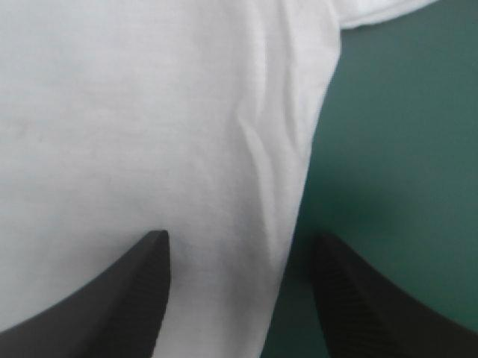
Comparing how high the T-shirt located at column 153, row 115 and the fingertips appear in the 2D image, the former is higher.
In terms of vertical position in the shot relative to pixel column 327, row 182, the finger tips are further down.
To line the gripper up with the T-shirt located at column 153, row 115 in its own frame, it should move 28 mm to the left and 46 mm up.
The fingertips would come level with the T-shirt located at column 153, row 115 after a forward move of 12 mm.
